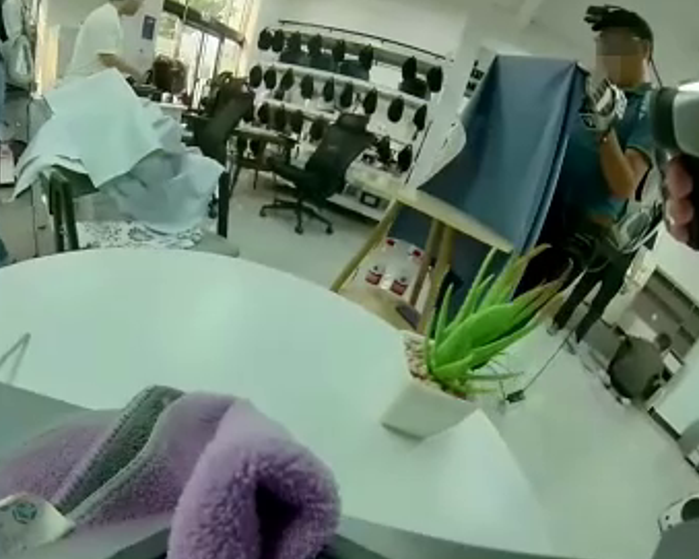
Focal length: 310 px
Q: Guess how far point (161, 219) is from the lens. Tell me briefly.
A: Around 31.8 inches.
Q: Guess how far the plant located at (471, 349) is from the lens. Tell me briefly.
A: Around 6.6 inches.
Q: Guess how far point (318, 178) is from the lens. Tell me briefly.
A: Around 109.2 inches.
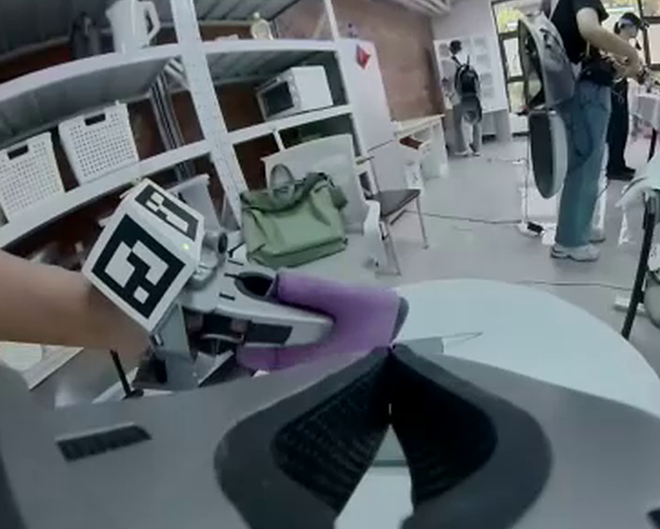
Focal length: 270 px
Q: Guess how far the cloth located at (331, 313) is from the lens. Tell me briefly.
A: Around 9.8 inches.
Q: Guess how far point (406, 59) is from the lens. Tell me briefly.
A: Around 120.7 inches.
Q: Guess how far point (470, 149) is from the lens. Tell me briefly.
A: Around 134.3 inches.
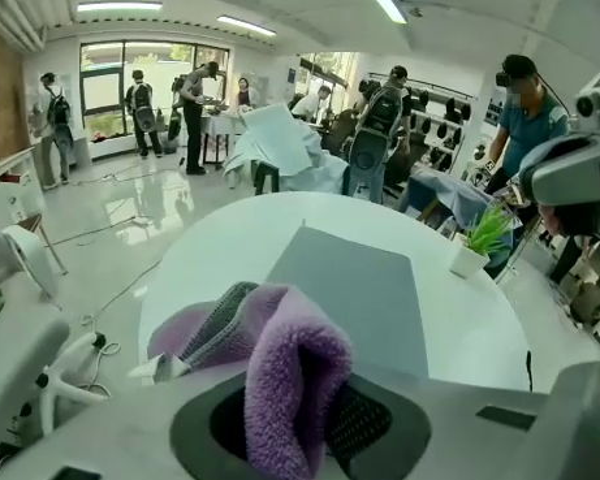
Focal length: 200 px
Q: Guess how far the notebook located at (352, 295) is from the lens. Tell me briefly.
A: Around 6.9 inches.
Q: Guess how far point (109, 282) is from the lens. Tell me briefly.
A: Around 32.4 inches.
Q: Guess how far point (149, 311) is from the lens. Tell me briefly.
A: Around 5.2 inches.
